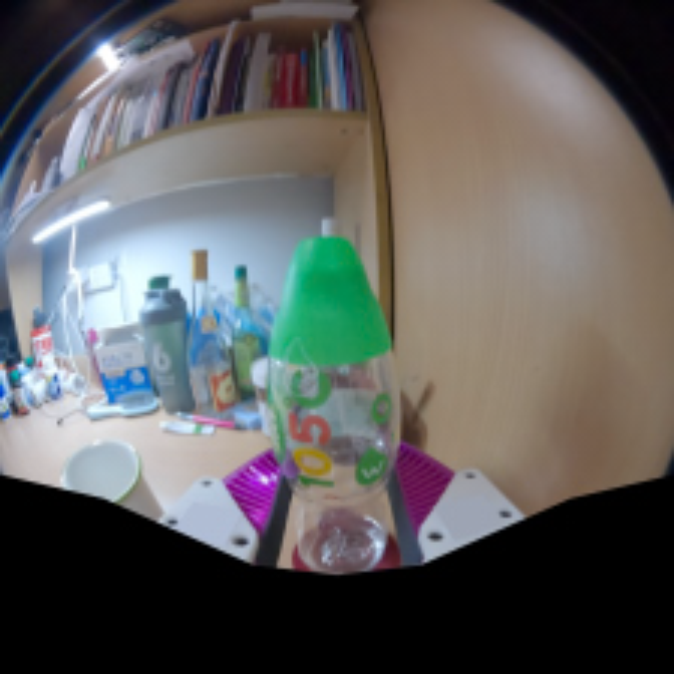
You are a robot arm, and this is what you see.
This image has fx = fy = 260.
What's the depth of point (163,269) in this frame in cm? About 58.8 cm.
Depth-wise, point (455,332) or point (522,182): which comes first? Point (522,182).
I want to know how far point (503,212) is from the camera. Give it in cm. About 13.8 cm.
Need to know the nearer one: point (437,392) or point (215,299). Point (437,392).
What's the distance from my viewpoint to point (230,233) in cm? About 61.3 cm.
